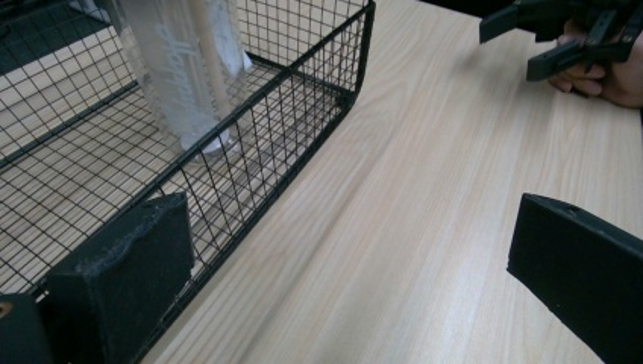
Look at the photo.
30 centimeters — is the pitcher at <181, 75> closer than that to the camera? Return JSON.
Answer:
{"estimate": true}
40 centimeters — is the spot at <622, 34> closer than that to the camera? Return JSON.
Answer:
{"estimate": true}
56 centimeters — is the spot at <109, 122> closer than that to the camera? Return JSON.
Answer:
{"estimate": true}
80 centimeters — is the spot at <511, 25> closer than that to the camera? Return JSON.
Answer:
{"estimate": true}
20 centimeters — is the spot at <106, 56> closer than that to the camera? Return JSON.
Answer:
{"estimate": false}
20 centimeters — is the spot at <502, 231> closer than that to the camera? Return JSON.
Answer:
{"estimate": false}
